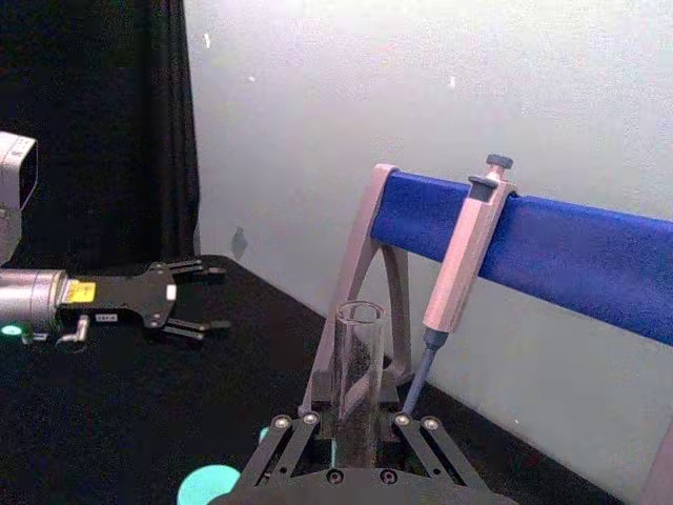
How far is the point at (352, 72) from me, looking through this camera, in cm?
57.0
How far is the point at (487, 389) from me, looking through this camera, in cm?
47.6
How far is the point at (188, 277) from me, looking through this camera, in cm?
45.3
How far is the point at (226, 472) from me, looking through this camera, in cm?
22.2
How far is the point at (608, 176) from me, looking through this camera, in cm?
35.5
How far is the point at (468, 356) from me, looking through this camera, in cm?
49.0
